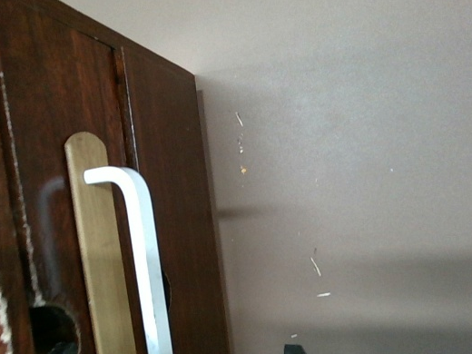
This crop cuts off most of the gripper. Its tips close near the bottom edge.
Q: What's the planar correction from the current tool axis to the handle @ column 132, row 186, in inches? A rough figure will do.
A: Left: 1 in, then up: 3 in
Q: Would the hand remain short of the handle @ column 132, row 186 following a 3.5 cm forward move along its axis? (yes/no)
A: No
